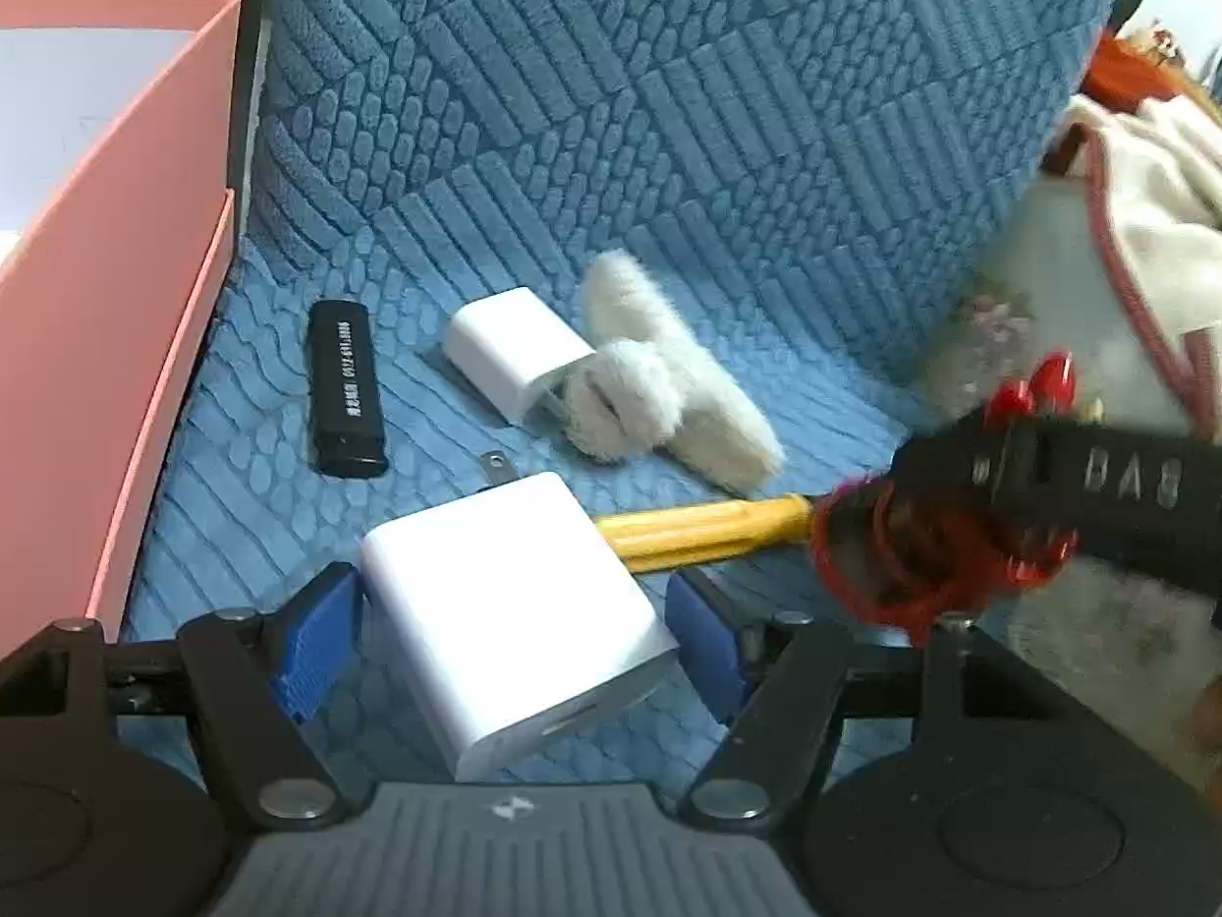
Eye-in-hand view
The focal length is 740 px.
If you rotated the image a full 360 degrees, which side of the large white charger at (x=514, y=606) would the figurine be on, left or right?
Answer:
right
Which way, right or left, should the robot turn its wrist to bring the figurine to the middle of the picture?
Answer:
right
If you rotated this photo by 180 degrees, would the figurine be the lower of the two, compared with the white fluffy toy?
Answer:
no
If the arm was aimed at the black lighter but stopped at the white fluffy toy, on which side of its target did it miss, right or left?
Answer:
right
